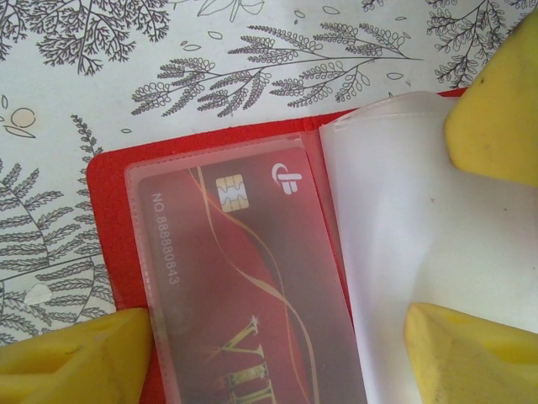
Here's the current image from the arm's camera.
How far is the card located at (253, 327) from the end effector fingertips? Measure in centimetres. Number only. 0.8
